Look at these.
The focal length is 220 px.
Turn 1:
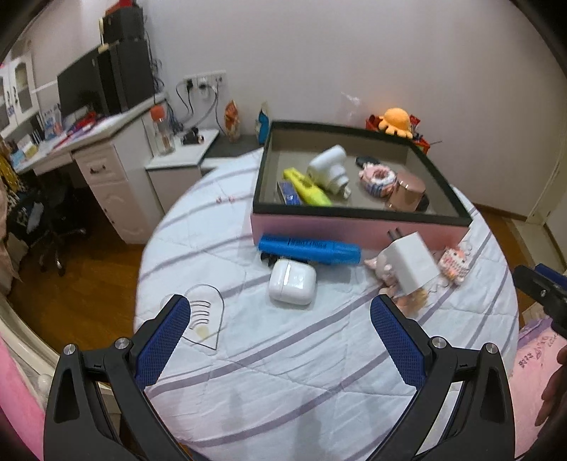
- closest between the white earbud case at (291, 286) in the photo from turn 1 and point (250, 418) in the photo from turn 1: Point (250, 418) in the photo from turn 1.
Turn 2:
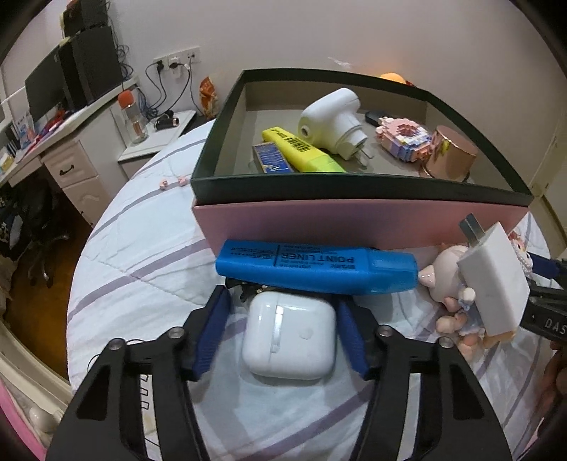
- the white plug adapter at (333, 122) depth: 15.7cm.
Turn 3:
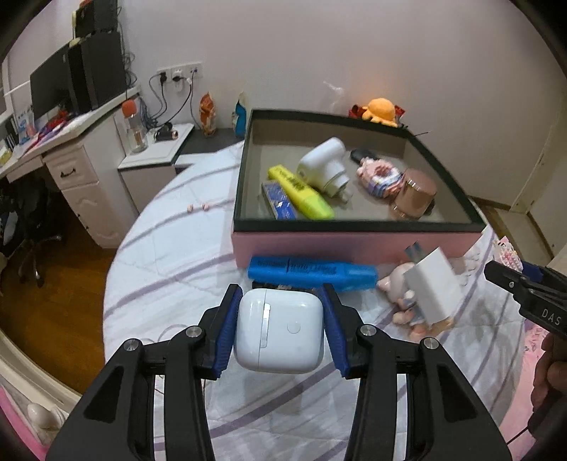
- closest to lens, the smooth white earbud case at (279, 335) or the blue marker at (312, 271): The smooth white earbud case.
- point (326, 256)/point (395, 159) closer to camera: Point (326, 256).
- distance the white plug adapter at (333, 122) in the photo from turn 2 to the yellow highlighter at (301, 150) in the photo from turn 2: 3.6cm.
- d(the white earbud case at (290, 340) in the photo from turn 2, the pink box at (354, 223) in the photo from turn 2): 6.5cm.
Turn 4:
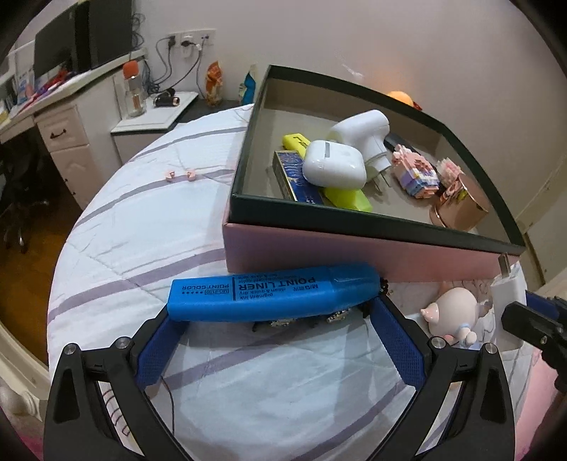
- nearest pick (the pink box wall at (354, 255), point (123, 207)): The pink box wall at (354, 255).
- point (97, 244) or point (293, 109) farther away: Point (293, 109).
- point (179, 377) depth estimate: 8.2cm.
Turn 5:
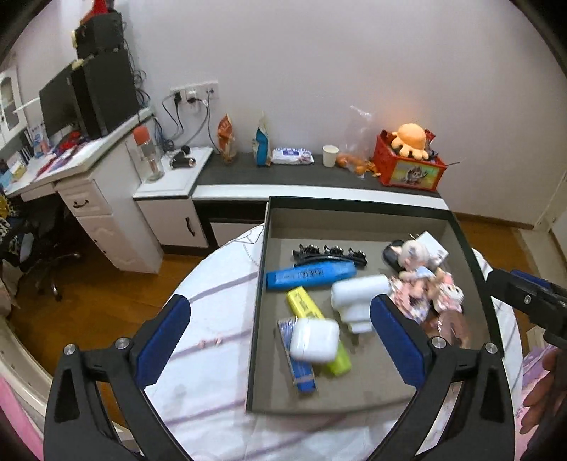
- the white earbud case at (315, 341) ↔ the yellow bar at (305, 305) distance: 5.0cm.
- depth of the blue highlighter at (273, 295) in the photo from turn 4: 9.2cm.
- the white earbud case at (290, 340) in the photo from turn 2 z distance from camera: 8.6cm.
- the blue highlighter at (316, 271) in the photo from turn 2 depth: 9.7cm.
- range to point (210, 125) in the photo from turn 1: 112.9cm.
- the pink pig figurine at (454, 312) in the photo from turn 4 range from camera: 9.9cm.
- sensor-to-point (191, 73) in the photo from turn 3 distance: 81.2cm.
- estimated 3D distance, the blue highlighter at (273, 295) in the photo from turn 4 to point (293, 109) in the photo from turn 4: 24.0cm.
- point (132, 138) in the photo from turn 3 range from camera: 77.9cm.
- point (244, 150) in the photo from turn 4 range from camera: 9.8cm.
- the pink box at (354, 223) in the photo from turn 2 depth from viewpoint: 10.9cm.
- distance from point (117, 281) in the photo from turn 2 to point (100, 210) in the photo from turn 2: 98.7cm.
